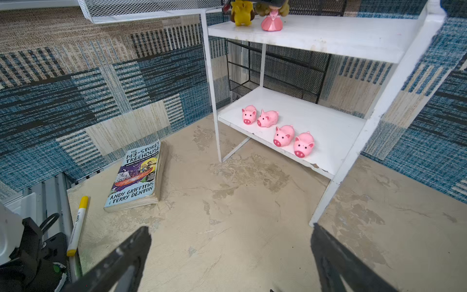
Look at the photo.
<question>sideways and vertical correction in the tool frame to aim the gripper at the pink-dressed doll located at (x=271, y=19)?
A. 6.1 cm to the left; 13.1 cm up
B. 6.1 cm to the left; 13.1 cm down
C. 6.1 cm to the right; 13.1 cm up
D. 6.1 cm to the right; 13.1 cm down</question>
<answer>C</answer>
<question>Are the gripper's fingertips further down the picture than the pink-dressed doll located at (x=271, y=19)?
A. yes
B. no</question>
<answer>A</answer>
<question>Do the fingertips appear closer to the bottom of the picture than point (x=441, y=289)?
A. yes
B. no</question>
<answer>B</answer>
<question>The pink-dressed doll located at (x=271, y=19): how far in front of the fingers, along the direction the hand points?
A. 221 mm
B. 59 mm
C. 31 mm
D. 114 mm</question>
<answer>A</answer>
